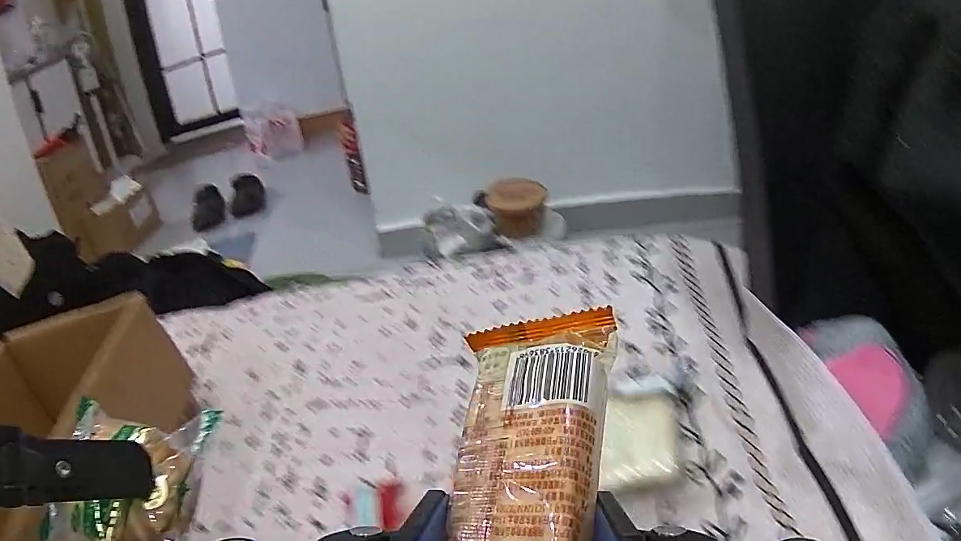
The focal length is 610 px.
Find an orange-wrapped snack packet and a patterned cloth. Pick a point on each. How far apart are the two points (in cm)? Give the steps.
Orange-wrapped snack packet: at (518, 535), depth ≈ 12.0 cm
Patterned cloth: at (334, 385), depth ≈ 37.5 cm
Difference across the image ≈ 12.0 cm
Depth difference = 37.5 − 12.0 = 25.5 cm
Total distance = √(difference across the image² + depth difference²) = √(12.0² + 25.5²) = 28.2 cm
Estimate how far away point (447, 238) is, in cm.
123.7
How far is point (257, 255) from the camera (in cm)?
153.7
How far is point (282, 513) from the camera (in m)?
0.301
